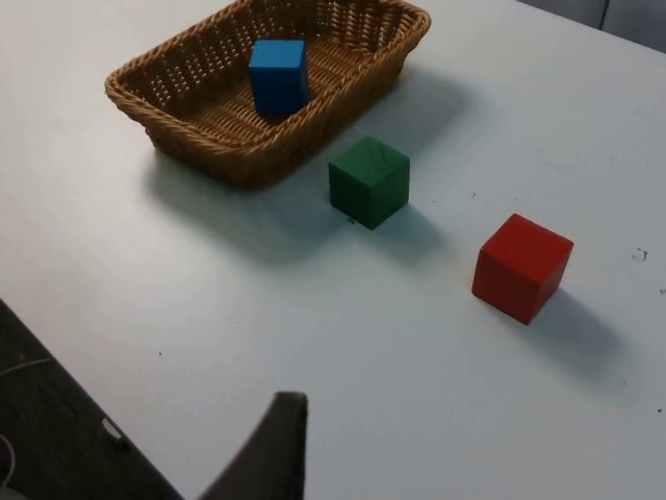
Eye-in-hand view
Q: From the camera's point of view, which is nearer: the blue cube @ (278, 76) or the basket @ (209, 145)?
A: The basket is in front.
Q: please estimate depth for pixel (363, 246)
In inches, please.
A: It's 21 inches away.
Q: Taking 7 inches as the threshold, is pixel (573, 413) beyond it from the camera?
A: yep
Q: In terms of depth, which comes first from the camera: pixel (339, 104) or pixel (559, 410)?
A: It looks like pixel (559, 410) is nearer.
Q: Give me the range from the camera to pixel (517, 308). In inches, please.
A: Its depth is about 19 inches.
